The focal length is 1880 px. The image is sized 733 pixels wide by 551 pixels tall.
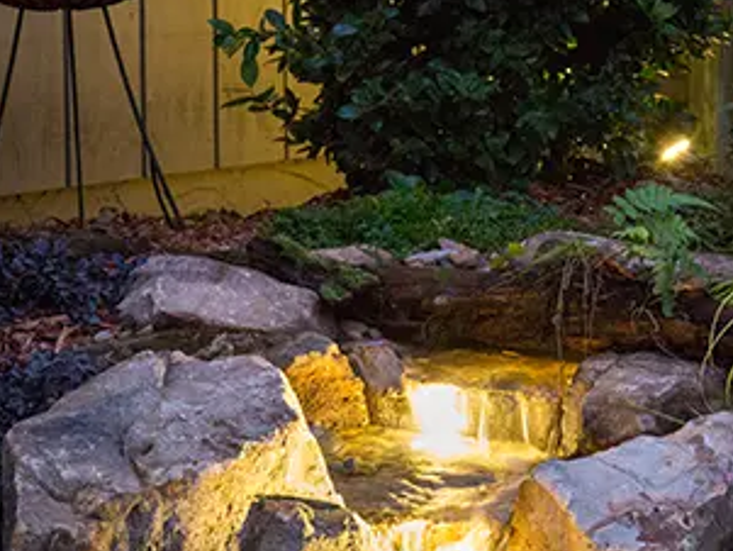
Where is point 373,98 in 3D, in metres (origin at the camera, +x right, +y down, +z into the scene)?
(0.02, -0.52, 5.53)

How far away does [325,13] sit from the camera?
5.78 meters

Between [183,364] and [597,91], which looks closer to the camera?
[183,364]

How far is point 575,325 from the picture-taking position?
15.1 feet

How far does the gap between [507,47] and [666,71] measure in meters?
0.74

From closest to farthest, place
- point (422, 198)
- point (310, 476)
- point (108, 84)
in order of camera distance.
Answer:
point (310, 476), point (422, 198), point (108, 84)

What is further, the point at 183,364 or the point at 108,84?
the point at 108,84

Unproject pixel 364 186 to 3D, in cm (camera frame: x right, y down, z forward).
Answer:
(-1, -28, 585)

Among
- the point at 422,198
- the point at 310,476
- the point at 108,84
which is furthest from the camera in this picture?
the point at 108,84

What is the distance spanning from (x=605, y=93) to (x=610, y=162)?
30 centimetres

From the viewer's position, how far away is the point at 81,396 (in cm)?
400

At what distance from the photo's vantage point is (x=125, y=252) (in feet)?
16.3

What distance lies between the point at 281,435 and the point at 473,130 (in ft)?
5.98

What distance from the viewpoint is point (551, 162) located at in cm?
596

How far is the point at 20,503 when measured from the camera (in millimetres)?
3635

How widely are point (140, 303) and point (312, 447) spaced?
690mm

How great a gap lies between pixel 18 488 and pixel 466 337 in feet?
4.73

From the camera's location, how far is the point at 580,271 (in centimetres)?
455

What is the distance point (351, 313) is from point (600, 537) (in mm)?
1116

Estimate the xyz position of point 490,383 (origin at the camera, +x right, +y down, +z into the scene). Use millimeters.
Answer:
(301, 263, 4566)

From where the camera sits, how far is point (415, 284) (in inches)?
184

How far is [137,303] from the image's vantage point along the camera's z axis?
14.9 ft

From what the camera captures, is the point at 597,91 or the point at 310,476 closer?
the point at 310,476
